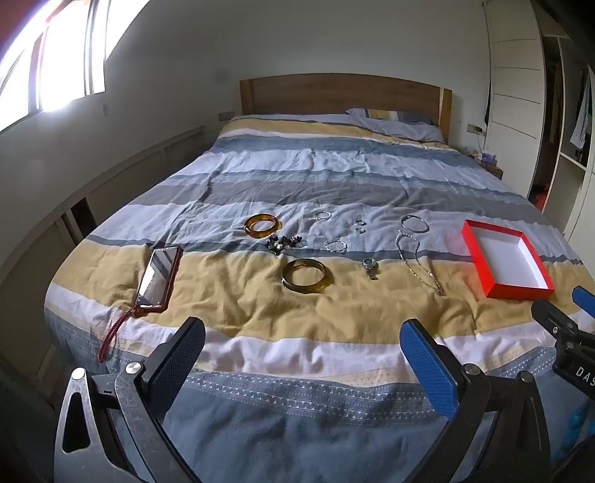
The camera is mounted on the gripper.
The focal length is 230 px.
distance from camera to the phone at 158,277 ... 0.379 m
the spot at 277,130 distance from lens ... 1.359 m
the small watch at 369,268 range from camera ... 0.376 m
farther from camera (the wooden headboard at 341,93 vs the spot at 369,400) ... the wooden headboard at 341,93
the striped bedspread at 260,316 compared to the spot at 188,279, nearer ... the striped bedspread at 260,316
dist the wooden headboard at 341,93 to the striped bedspread at 260,316 ... 1.883 m
camera range to the spot at 185,135 ... 1.602 m
